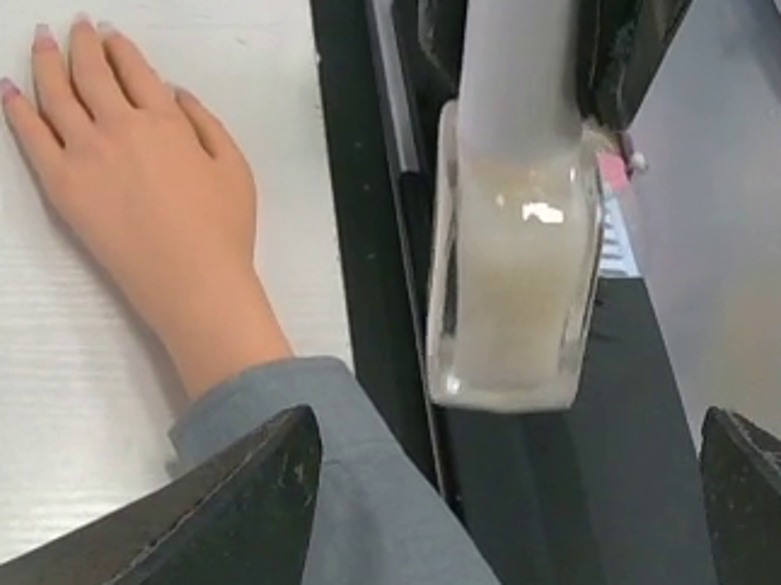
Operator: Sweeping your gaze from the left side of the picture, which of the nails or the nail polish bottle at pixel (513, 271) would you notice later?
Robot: the nail polish bottle
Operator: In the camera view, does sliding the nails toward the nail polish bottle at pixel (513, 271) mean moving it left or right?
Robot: right
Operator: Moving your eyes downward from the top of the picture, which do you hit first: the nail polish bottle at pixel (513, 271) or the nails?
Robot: the nails
